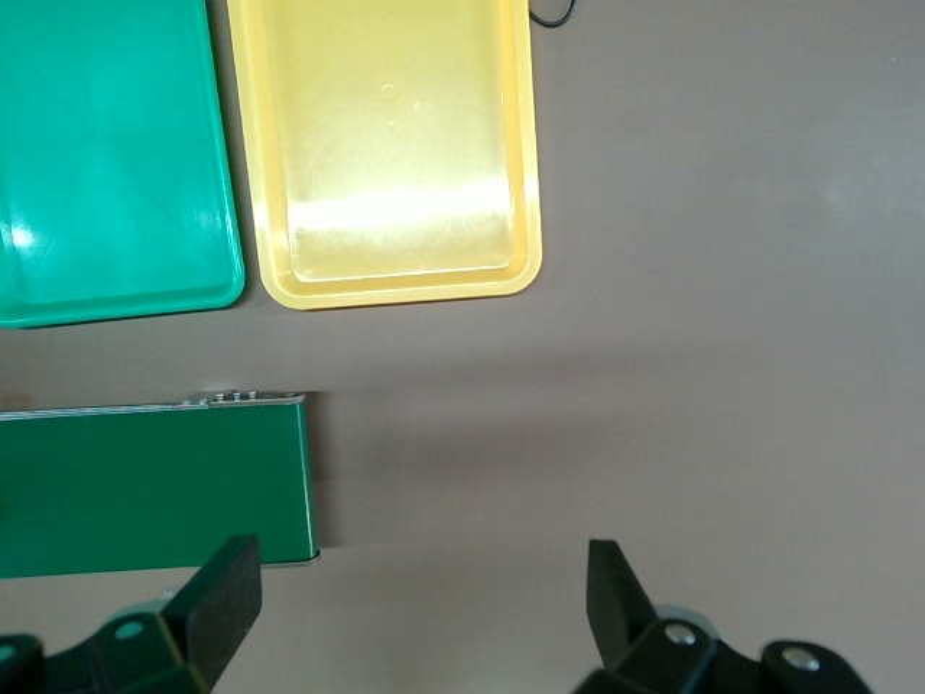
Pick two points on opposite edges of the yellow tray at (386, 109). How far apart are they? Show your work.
True span ≈ 26.4 cm
Edge pixels: (247, 156), (534, 139)
Span in pixels = √((534 − 247)² + (156 − 139)²) = 288 px
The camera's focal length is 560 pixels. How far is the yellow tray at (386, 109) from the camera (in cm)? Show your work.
Distance = focal length × true span / span in pixels = 560 × 26.4 / 288 = 51.3 cm
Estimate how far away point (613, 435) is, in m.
0.578
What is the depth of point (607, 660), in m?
0.123
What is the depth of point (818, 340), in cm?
57.0
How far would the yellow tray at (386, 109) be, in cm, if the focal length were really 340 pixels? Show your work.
Distance = focal length × true span / span in pixels = 340 × 26.4 / 288 = 31.2 cm
